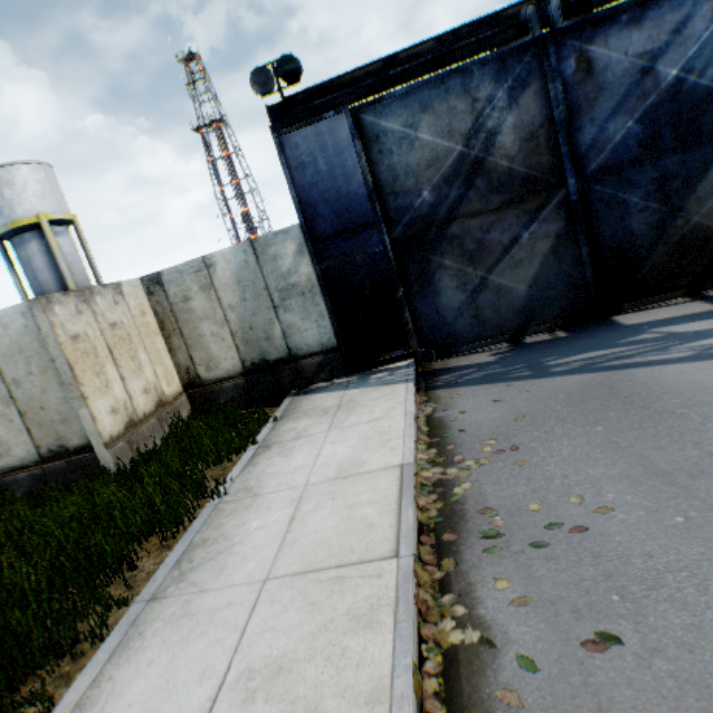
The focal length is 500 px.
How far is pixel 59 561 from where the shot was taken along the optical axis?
599cm

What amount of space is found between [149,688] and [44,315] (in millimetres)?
6880

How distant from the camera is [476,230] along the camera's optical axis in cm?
1062

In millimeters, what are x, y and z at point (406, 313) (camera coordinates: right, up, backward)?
(1113, 957, -11212)

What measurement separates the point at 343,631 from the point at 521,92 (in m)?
10.0

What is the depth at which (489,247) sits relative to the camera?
10.6 metres

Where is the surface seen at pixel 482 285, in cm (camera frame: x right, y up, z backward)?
(270, 152, -1083)

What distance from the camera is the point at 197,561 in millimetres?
5504

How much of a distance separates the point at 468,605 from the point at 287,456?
14.1ft

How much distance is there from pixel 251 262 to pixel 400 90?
15.5ft

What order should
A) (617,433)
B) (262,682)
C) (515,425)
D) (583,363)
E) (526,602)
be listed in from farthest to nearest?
(583,363), (515,425), (617,433), (526,602), (262,682)

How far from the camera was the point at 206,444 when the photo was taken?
9.28 metres

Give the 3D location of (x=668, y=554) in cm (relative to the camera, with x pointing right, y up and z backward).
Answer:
(245, -155, -400)

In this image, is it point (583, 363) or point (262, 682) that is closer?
point (262, 682)

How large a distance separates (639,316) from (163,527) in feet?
31.0

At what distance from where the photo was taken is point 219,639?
164 inches

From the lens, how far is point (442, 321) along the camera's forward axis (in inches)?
439

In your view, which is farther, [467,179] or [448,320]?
[448,320]

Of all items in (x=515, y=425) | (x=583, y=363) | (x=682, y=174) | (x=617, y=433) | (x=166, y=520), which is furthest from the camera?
(x=682, y=174)

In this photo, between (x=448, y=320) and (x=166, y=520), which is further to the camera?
(x=448, y=320)

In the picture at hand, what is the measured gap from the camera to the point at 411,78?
9.91 metres

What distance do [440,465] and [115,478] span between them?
18.6ft

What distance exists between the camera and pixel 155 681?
3909 millimetres
